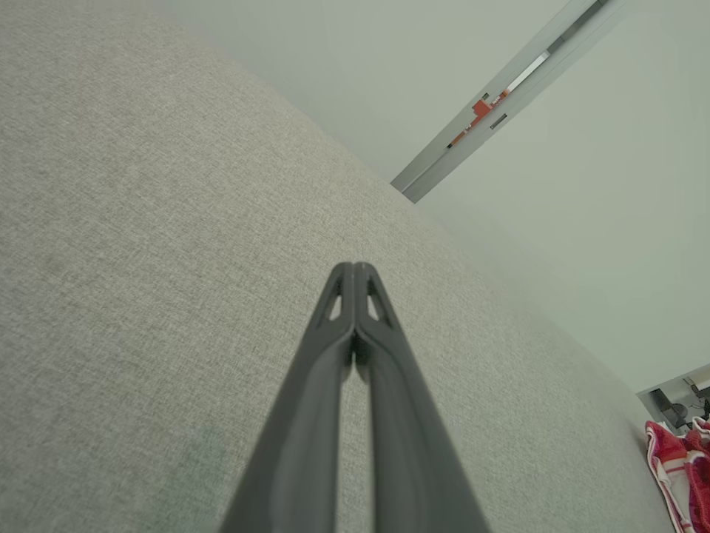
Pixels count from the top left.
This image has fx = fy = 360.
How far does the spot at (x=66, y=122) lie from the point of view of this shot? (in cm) Around 19.0 cm.
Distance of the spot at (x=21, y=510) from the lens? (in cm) Around 10.9 cm.
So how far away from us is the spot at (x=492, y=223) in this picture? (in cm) Around 80.9 cm.
